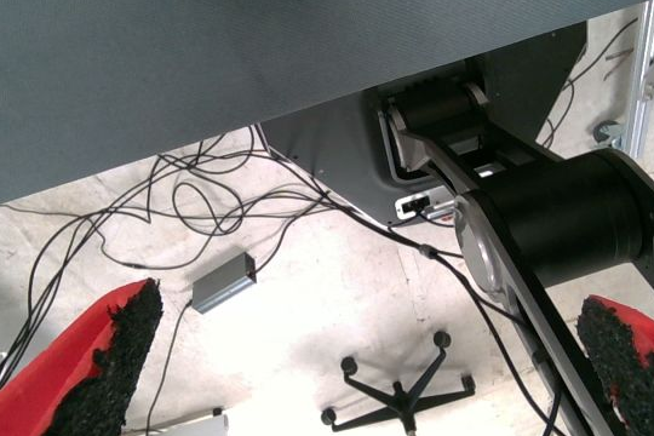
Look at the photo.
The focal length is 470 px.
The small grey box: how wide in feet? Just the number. 0.3
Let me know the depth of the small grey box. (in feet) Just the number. 4.6
